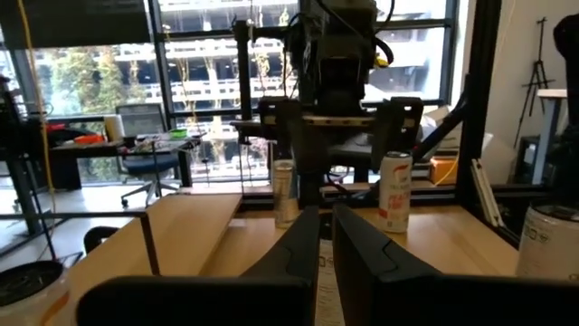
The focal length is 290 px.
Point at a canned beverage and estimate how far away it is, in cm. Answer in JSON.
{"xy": [286, 208], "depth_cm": 59.5}
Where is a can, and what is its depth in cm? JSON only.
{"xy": [396, 161], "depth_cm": 52.9}
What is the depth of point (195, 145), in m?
2.16
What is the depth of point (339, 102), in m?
0.33
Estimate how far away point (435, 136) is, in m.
0.66
